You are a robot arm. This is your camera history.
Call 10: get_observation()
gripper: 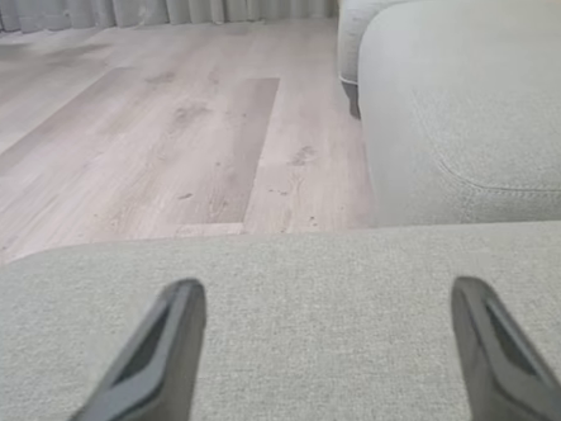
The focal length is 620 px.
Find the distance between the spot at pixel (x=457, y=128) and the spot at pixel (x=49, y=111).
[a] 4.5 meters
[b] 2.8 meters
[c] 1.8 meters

c

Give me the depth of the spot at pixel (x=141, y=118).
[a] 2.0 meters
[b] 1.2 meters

a

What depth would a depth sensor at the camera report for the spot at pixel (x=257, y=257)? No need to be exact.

0.4 meters

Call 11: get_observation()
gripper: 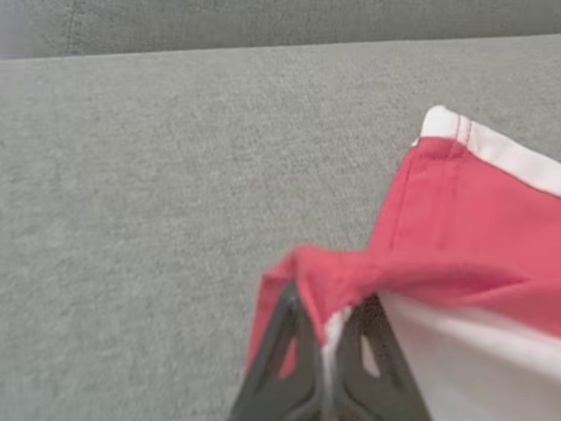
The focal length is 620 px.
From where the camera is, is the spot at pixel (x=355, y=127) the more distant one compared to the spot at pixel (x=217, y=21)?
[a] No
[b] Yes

a

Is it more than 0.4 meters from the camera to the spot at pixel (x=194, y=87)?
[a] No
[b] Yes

a

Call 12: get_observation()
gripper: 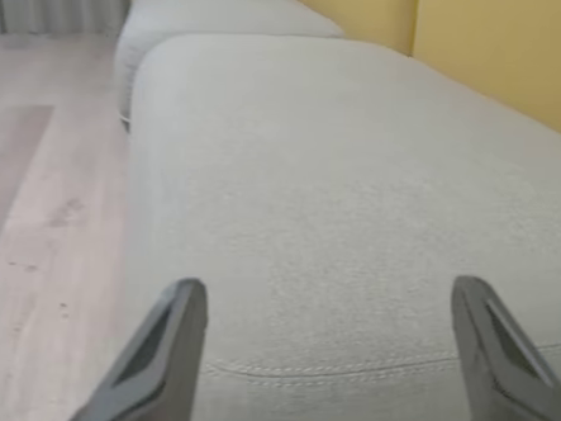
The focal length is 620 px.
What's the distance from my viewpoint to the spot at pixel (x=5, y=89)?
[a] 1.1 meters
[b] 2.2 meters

b

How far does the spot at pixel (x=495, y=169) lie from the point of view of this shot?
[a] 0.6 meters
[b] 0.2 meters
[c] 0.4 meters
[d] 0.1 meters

a

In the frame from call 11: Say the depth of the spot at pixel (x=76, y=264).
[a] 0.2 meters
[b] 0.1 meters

a

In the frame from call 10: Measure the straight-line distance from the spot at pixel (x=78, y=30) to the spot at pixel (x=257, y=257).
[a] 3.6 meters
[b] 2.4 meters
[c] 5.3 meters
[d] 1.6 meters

a

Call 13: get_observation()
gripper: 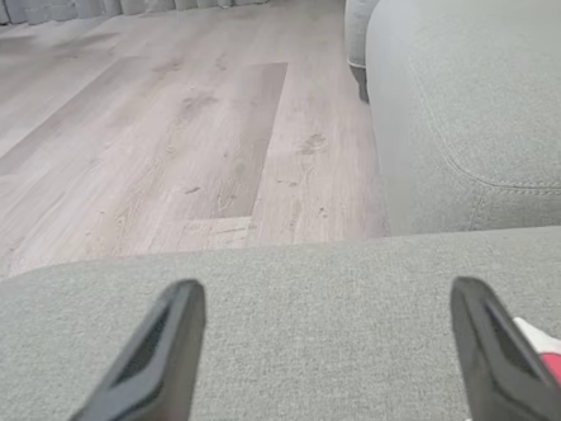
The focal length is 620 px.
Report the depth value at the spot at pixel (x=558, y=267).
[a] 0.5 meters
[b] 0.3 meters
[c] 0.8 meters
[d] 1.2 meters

b

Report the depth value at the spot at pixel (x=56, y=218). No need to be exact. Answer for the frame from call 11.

0.2 meters

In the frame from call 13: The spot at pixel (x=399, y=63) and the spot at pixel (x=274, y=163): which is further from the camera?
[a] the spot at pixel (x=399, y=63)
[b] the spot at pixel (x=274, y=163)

b

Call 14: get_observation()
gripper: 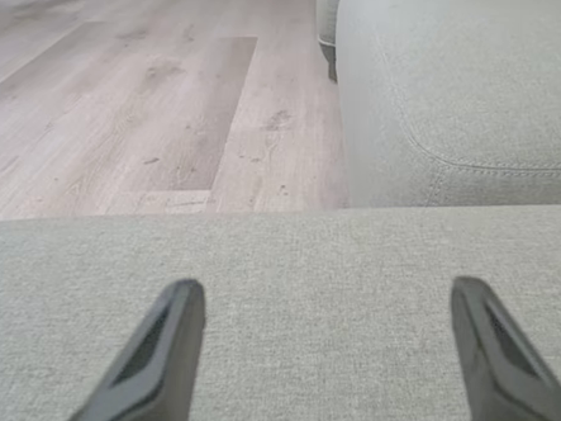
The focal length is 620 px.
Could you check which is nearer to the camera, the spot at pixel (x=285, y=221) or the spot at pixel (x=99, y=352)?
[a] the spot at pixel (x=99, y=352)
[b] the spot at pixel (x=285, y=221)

a

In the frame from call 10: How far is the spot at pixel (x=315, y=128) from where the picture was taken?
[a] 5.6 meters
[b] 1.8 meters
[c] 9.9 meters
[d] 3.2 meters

b

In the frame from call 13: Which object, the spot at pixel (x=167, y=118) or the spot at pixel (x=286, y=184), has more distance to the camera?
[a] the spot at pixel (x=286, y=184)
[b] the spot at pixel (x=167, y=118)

b

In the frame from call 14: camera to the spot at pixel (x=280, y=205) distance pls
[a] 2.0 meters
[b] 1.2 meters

b

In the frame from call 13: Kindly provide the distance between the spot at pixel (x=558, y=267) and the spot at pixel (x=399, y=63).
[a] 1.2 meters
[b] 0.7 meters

b

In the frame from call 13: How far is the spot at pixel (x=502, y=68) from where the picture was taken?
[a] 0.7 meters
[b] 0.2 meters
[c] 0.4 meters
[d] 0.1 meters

a

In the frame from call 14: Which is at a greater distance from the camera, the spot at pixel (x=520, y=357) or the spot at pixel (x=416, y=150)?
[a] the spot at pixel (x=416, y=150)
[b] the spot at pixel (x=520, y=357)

a

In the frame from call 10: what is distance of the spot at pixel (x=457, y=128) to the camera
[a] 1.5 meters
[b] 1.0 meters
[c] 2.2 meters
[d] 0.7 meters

d

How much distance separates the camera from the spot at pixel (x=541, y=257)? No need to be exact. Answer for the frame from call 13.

0.3 meters

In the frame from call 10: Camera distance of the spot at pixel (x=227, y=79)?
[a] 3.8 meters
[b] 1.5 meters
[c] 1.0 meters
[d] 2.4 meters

d

